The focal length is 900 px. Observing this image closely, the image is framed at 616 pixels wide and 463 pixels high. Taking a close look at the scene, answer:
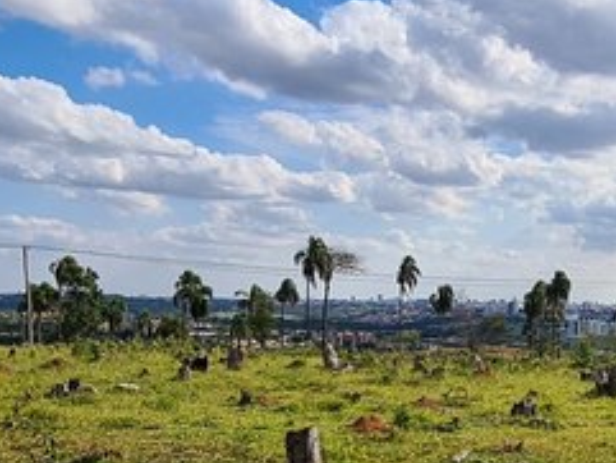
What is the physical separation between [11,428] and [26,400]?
18.5 feet

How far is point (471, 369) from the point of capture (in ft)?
135

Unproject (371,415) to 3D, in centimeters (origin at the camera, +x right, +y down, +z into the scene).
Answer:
(167, 479, 2271)

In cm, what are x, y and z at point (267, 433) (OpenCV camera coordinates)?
(-86, 437, 1903)

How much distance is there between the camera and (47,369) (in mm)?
34756

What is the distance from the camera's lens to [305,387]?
102ft

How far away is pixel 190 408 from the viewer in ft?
78.3

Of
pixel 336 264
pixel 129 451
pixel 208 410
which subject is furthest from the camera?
pixel 336 264

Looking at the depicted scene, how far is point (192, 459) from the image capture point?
15.4 metres

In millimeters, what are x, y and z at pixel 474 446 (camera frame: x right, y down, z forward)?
(3397, 4400, 17678)

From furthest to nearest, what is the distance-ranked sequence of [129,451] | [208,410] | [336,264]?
[336,264] → [208,410] → [129,451]

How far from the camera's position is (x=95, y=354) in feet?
137

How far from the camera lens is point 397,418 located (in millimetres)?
21276

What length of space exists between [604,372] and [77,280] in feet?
182

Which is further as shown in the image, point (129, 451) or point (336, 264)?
point (336, 264)

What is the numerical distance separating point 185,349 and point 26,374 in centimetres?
1813

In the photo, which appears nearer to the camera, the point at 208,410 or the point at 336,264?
the point at 208,410

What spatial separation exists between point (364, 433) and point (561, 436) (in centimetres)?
443

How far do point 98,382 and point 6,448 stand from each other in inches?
572

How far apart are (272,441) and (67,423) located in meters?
5.09

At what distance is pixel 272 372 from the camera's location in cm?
3745

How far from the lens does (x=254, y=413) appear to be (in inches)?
908
